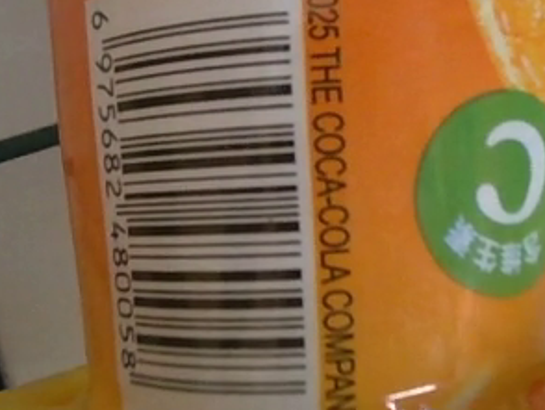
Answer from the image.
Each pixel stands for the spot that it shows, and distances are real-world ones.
Going straight from point 39,166 to point 134,154 covers 0.08 metres.
The straight-line distance between point 484,320 and the orange bottle at pixel 306,147 is 0.02 metres.
The depth of the orange bottle at pixel 306,147 is 0.06 metres.
When point 39,166 and point 369,255 are compared by distance to the camera, the closer is point 369,255.
In camera coordinates, point 47,162 has a depth of 0.13 metres.
The distance from the camera to point 141,121 is 0.06 metres.
Point 134,154 is at a depth of 0.06 metres.
